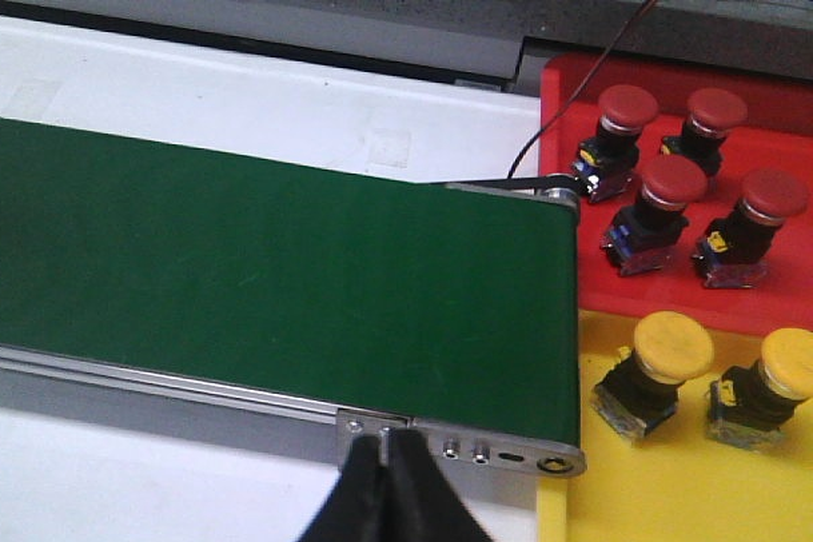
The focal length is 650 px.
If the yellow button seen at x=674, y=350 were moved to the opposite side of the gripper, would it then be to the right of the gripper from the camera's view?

no

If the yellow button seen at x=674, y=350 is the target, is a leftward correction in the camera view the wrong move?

yes

